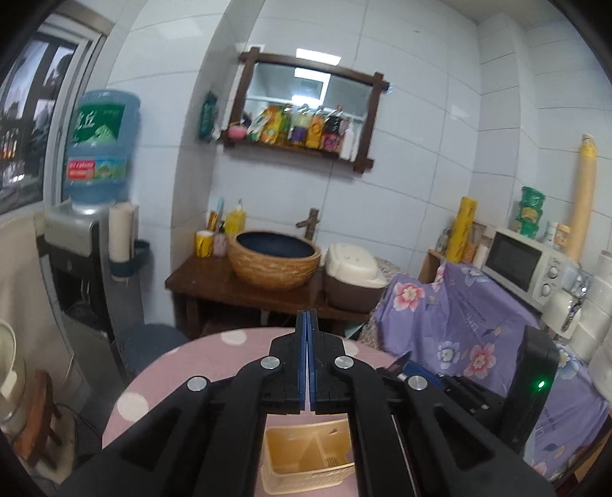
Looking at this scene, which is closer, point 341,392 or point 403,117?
point 341,392

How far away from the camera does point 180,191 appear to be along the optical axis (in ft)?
2.523

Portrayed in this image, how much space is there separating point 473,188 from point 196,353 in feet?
5.201

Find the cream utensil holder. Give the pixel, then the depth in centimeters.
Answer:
(306, 458), 24.5 centimeters

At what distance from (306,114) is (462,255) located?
3.554 feet

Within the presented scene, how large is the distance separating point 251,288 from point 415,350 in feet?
2.278

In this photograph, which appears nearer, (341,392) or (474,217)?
(341,392)

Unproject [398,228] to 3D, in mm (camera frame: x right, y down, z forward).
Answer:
(515, -163, 1241)

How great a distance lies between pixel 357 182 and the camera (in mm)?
1142

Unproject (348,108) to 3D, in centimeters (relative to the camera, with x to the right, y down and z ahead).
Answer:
(21.2, -76.0, 101.7)

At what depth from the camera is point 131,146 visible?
23.45 inches

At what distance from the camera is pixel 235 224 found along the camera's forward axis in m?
1.090

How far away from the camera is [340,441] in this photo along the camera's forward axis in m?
0.274

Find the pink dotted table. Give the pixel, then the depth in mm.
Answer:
(172, 374), 403 mm

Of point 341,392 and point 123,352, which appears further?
point 123,352

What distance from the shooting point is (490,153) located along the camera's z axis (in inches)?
38.19

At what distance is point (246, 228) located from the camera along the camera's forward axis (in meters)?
1.176

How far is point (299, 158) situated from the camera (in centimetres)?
108.5

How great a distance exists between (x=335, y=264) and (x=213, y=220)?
65.6 centimetres
